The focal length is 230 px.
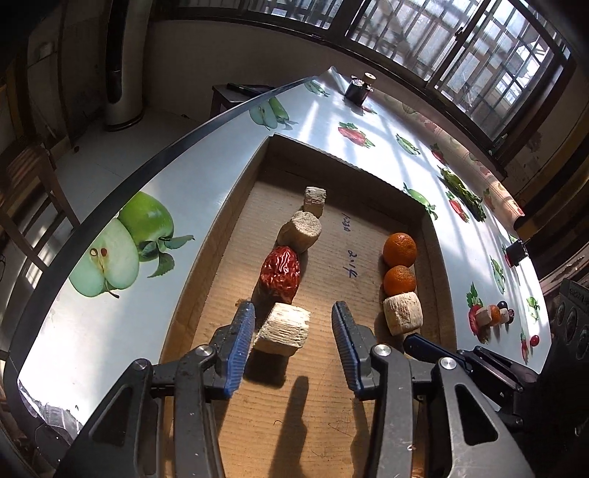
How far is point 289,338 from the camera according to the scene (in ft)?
0.39

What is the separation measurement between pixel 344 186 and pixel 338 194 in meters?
0.01

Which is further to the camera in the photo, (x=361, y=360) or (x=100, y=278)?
(x=100, y=278)

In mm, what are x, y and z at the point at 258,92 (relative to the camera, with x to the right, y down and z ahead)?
(-172, -763, 916)

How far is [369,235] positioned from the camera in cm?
22.3

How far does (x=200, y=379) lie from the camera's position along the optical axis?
0.182 ft

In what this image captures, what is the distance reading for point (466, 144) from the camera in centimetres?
95.4

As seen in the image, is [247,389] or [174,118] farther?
[174,118]

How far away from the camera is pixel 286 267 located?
0.14m

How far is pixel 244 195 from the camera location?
18.3cm

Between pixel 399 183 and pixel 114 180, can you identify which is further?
pixel 114 180

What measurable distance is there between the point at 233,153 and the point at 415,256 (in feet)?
0.68

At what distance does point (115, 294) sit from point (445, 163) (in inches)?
29.92

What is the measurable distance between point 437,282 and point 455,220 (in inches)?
9.27

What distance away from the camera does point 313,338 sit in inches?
5.84

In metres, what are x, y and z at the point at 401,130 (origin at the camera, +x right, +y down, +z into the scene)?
(0.297, -0.324, 0.514)

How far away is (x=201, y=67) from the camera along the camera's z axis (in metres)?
1.03

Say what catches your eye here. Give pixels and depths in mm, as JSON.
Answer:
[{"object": "pale cylinder", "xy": [402, 313], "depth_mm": 152}, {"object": "pale chunk", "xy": [284, 329], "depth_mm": 118}, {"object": "red date", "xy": [281, 273], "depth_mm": 140}]
